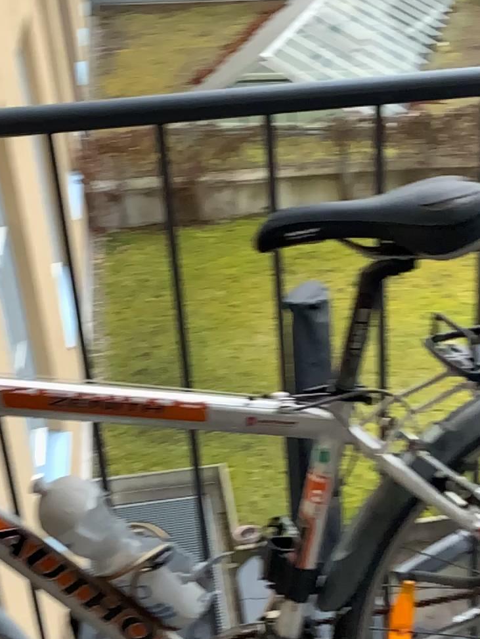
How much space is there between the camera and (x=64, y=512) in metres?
1.15

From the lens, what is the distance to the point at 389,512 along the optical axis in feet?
4.06

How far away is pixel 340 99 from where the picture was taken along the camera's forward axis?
46.7 inches

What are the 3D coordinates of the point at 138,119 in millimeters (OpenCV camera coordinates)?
(-120, -236, 1233)

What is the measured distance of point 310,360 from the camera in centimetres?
124

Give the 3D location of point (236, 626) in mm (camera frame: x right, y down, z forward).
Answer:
(-4, 363, 1234)

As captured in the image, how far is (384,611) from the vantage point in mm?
1315

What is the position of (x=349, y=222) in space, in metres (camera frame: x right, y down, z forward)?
(0.12, -0.10, 1.11)

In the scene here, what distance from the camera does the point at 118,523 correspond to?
3.82ft

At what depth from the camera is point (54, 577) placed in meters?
1.17

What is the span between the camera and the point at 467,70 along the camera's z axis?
4.03 feet

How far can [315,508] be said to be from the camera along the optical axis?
124cm
